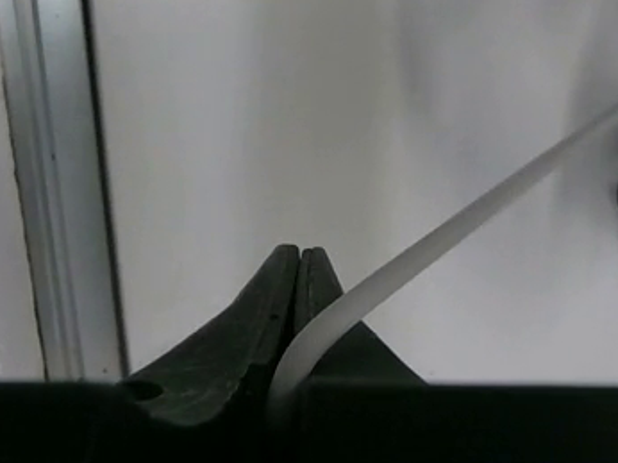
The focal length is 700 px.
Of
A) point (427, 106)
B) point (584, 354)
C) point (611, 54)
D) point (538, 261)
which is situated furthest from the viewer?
point (584, 354)

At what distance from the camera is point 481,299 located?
47.9 centimetres

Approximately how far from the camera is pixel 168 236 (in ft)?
1.235

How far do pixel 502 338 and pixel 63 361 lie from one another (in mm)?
294

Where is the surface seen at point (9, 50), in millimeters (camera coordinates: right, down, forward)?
(-135, -81, 311)

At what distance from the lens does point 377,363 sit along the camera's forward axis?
8.6cm

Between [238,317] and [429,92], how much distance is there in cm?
32.8

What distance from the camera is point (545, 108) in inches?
17.49

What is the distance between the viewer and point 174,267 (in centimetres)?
38.4

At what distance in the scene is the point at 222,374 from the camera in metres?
0.082

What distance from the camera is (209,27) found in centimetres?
34.4

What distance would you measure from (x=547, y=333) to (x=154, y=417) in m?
0.514

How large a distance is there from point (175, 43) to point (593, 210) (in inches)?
12.50

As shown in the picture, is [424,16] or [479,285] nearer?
[424,16]

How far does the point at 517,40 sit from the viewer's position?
0.417m

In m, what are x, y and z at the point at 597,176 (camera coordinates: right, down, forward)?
(0.202, -0.039, 0.483)

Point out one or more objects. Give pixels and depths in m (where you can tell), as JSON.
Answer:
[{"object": "aluminium rail", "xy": [34, 50], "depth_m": 0.316}, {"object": "thin grey cable", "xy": [490, 193]}]

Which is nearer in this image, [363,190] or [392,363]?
[392,363]
